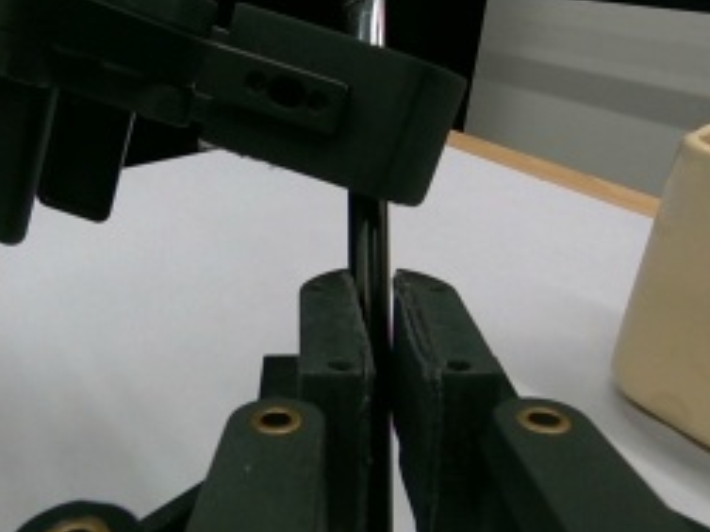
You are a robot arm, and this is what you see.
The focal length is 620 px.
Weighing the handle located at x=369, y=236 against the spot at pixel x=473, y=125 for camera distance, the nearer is the handle located at x=369, y=236.
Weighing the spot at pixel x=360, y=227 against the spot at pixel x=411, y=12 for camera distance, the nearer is the spot at pixel x=360, y=227.
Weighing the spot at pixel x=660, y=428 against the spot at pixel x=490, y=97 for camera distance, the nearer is the spot at pixel x=660, y=428.
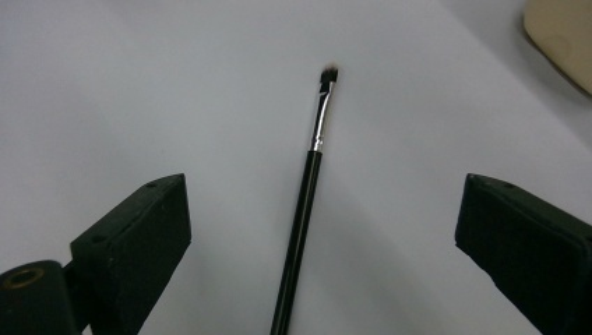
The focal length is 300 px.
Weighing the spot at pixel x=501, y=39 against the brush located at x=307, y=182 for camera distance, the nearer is the brush located at x=307, y=182.
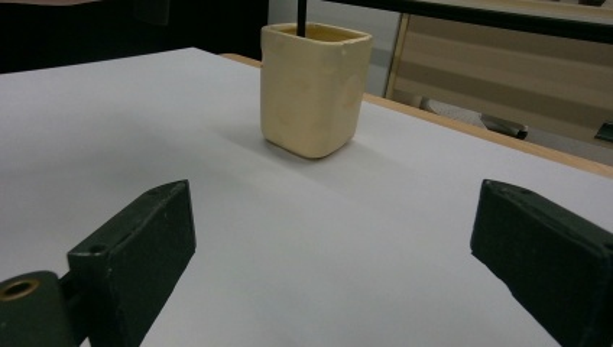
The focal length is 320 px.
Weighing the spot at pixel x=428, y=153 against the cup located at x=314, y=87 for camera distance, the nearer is the cup located at x=314, y=87.
